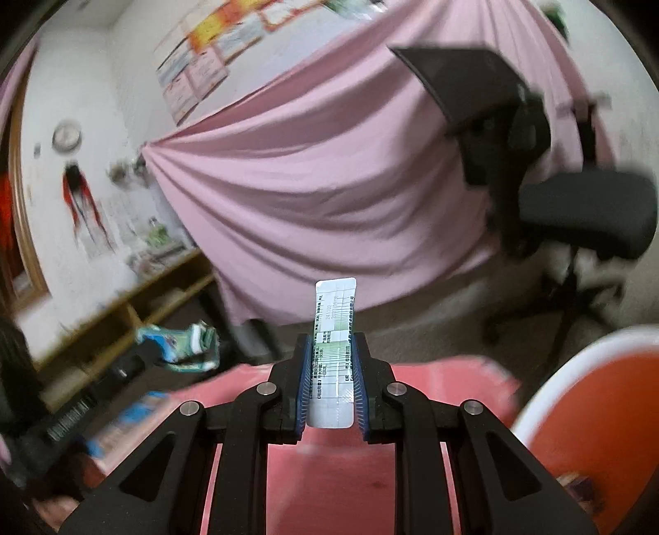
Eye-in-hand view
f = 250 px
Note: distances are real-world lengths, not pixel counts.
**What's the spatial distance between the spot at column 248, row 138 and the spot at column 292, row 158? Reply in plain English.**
From the spot at column 248, row 138 to the spot at column 292, row 158 it is 0.21 m.

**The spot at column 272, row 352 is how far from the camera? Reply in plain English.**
Seen from the camera, the spot at column 272, row 352 lies at a depth of 1.32 m.

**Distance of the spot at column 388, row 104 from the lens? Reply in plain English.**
The camera sees the spot at column 388, row 104 at a depth of 0.68 m.

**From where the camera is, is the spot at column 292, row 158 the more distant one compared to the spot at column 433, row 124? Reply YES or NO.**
YES

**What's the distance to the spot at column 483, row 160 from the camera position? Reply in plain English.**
Looking through the camera, the spot at column 483, row 160 is about 0.35 m away.

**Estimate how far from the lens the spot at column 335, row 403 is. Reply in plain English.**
The spot at column 335, row 403 sits 0.10 m from the camera.

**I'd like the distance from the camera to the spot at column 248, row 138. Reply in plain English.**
The spot at column 248, row 138 appears at a camera distance of 0.84 m.

